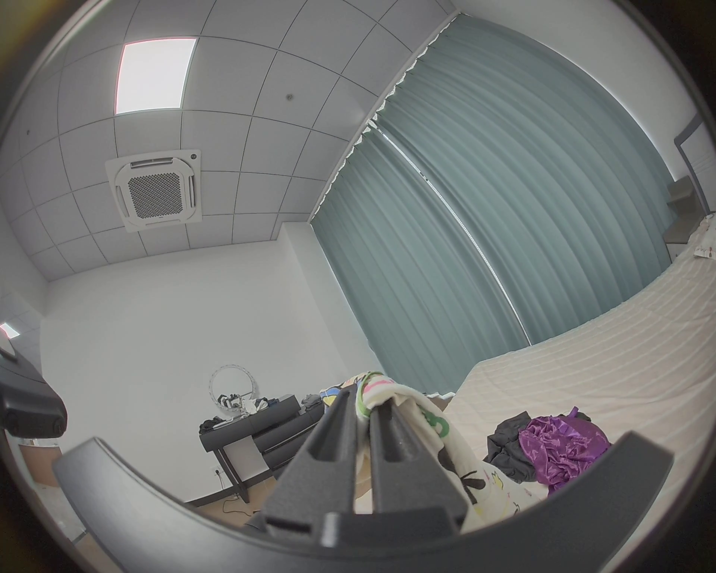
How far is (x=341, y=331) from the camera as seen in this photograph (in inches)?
90.85

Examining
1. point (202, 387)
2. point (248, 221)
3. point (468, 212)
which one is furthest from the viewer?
point (248, 221)

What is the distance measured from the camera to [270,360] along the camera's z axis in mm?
2019

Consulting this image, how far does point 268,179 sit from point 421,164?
162.8 centimetres

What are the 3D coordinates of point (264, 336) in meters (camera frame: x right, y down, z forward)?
(-1.106, 0.586, 2.120)

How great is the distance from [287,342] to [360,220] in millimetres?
1685

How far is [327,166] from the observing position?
2115 millimetres

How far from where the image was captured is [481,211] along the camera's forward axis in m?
1.203

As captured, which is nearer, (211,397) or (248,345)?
(211,397)

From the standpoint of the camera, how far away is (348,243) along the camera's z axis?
7.687 feet

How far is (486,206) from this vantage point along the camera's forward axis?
116.2cm

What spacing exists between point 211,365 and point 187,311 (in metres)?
0.692

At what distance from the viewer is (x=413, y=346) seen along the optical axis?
6.307ft

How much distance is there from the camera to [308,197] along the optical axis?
245.1cm

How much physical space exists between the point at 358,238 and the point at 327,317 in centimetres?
100.7

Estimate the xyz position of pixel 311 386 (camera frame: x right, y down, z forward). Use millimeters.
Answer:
(-545, 1181, 2098)

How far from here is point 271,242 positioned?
281.3 centimetres

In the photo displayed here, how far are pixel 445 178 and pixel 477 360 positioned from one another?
4.988ft

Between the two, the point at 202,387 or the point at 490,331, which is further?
the point at 202,387

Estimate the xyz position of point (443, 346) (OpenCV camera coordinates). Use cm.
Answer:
(79.5, 55.1, 164.6)

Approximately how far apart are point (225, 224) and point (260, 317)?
4.206 ft

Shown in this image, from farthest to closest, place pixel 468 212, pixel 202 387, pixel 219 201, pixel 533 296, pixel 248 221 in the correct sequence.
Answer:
pixel 248 221, pixel 219 201, pixel 202 387, pixel 468 212, pixel 533 296

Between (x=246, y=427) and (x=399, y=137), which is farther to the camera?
(x=399, y=137)
